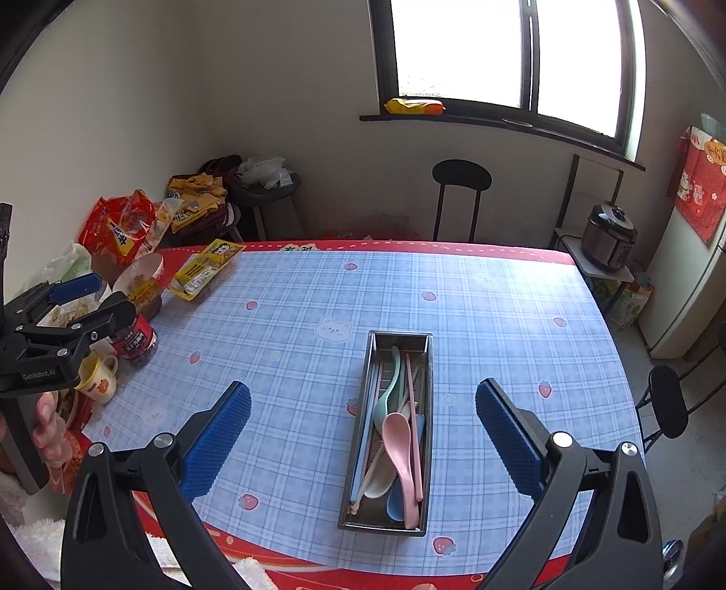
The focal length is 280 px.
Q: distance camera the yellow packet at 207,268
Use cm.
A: 58.2 cm.
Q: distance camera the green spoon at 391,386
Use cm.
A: 37.4 cm.
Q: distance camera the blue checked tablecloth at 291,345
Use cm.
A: 46.6 cm.
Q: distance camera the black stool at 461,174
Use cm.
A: 98.6 cm.
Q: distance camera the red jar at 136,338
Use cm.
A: 41.7 cm.
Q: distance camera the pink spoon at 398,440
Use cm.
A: 30.9 cm.
